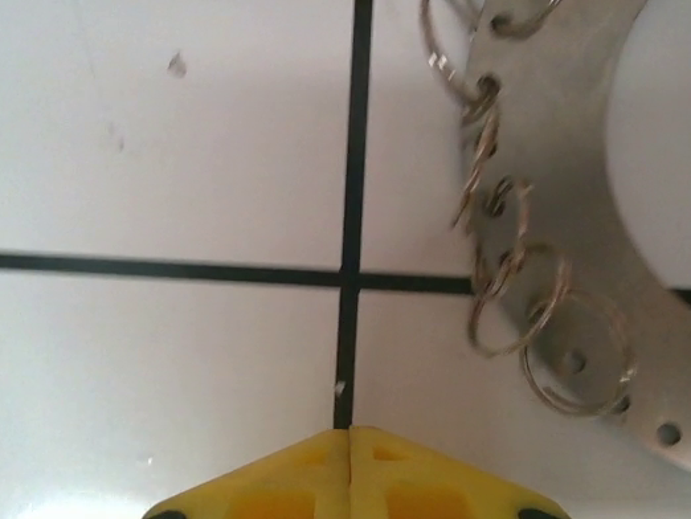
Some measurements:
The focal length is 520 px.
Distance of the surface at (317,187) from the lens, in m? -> 0.105
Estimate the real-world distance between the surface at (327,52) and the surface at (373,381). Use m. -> 0.066
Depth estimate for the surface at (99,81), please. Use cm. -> 10.6
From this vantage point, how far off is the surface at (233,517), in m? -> 0.067
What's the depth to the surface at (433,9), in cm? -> 10.3
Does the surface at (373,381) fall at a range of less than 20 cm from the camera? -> Yes.
